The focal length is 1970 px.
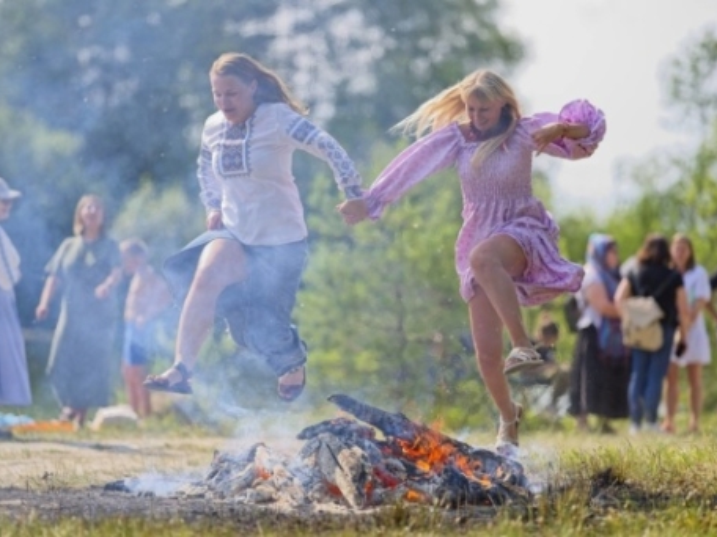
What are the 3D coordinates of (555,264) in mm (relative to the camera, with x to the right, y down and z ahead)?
(1006, -20, 10041)

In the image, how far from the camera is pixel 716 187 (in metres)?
26.3

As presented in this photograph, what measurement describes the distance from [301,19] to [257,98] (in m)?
10.8

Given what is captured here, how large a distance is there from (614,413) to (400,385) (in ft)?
6.51

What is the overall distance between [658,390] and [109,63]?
6680 millimetres

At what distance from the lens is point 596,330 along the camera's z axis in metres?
18.0

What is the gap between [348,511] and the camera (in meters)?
8.20

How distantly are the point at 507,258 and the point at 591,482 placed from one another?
1.42 metres

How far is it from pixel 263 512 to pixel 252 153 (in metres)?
2.56

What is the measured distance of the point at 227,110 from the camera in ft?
33.2

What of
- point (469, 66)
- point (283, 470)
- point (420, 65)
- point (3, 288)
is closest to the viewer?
point (283, 470)

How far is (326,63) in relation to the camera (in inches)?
932

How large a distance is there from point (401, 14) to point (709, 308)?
26.4 ft

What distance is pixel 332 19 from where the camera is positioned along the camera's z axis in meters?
21.7

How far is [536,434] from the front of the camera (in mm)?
16202

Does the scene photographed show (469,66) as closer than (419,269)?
No

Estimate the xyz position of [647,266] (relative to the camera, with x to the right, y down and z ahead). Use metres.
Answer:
(2.53, -0.02, 17.29)

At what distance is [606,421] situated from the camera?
700 inches

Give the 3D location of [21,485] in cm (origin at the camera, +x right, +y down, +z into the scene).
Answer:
(-164, 106, 954)

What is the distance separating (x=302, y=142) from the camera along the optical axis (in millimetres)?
10045

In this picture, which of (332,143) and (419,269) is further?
(419,269)

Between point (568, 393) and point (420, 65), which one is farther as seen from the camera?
point (420, 65)

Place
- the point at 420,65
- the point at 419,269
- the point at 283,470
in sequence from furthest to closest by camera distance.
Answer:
the point at 420,65
the point at 419,269
the point at 283,470
